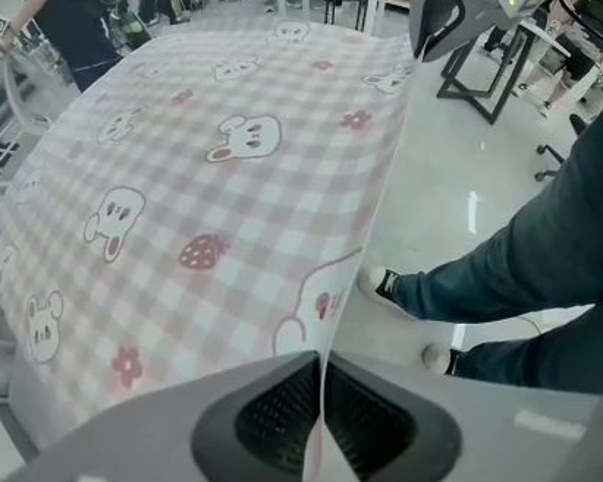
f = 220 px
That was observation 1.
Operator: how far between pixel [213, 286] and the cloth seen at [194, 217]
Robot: 0.071 meters
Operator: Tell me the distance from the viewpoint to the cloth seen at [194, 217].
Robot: 0.200 meters
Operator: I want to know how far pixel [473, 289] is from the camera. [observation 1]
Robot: 0.453 meters
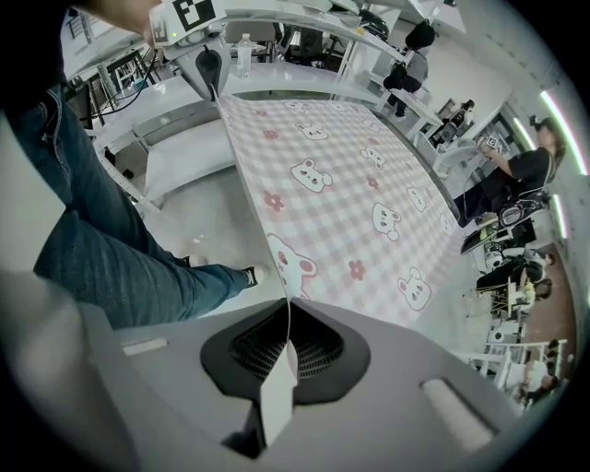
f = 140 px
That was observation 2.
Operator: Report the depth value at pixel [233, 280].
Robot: 0.611 meters
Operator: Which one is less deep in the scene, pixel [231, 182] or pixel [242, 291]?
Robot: pixel [242, 291]
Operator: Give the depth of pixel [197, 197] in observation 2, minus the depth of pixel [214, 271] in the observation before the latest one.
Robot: 0.725 meters
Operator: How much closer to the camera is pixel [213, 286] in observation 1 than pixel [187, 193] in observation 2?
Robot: 0.728 meters
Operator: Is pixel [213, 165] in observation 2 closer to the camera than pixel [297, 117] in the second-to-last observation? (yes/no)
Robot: no
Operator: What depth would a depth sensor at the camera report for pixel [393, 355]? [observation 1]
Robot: 0.719 meters
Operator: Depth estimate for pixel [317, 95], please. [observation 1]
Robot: 0.263 meters
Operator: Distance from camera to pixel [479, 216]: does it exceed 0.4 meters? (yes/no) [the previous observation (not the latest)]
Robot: yes
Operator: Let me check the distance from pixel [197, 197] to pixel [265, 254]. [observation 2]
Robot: 0.665 meters
